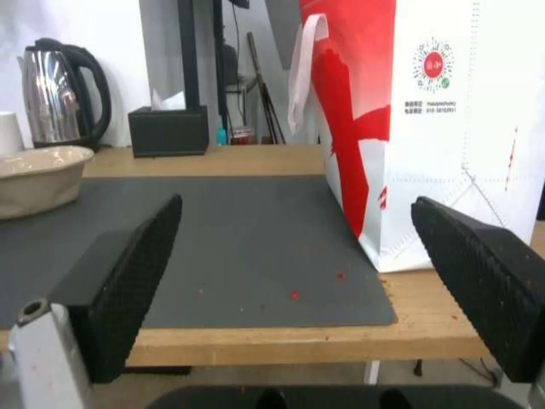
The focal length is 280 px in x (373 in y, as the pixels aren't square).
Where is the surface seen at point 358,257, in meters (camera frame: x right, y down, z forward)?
(0.116, 0.055, 0.382)

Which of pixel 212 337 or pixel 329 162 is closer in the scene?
pixel 212 337

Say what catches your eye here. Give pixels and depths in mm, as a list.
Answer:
- bowl (34, 179): 453 mm
- bag (431, 130): 310 mm

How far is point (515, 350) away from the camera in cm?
7.2

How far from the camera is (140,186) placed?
0.603m

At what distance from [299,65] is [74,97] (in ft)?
2.354

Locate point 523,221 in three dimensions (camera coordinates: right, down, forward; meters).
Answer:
(0.302, 0.016, 0.332)

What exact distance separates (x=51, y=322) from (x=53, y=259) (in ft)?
1.301

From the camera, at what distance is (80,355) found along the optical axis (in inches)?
2.73

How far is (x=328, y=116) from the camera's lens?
1.240 ft

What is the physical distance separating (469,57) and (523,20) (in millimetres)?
55

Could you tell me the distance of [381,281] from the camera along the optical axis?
341 mm

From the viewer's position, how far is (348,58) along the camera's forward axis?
32.8 centimetres

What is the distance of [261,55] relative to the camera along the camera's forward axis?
2.826 meters

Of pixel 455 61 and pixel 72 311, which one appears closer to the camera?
pixel 72 311

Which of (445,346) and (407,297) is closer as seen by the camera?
(445,346)

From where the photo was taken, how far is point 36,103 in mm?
723

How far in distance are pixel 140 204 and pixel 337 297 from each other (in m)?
0.393
